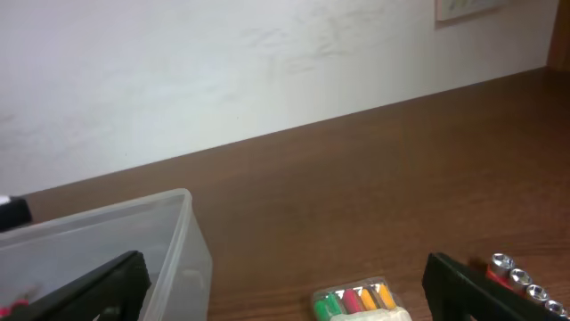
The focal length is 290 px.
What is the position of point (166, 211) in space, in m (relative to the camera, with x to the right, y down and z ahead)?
(-0.113, 0.051, 0.280)

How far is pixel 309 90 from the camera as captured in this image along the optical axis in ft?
1.968

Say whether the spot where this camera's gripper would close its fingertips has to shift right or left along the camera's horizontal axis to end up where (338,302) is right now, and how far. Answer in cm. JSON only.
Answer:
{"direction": "right", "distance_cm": 4.7}

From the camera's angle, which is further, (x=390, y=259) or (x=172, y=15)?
(x=172, y=15)

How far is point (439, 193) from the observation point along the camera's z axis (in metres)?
0.356

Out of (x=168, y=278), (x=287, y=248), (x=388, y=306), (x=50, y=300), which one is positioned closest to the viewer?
(x=50, y=300)

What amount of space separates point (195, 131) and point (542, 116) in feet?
2.041

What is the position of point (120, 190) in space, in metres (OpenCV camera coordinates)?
(-0.319, 0.061, 0.567)

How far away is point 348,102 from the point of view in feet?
2.028

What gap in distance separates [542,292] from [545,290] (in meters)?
0.033

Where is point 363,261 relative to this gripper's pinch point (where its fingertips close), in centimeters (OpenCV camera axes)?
(8.3, 7.0, 19.9)

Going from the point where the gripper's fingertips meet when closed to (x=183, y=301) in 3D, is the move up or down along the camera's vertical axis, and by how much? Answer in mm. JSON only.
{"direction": "down", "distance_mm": 77}

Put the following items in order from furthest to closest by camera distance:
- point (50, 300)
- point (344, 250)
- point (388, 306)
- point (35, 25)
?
point (35, 25), point (344, 250), point (388, 306), point (50, 300)

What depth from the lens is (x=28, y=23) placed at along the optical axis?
505mm

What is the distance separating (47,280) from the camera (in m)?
0.317

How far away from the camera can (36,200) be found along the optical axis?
62.4 cm

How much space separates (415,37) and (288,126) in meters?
0.308

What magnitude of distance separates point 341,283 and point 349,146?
27.8 centimetres

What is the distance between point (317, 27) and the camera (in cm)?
54.1

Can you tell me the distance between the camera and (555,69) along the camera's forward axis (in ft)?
1.925

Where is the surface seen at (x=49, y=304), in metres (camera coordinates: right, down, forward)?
(-0.049, 0.031, 0.061)

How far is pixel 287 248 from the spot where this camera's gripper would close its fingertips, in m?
0.251

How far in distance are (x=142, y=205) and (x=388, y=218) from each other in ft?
0.884

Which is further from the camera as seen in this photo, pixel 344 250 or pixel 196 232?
pixel 344 250

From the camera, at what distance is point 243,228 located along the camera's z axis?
0.384 m

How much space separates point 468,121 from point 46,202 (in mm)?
832

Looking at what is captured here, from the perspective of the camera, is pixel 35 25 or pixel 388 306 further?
pixel 35 25
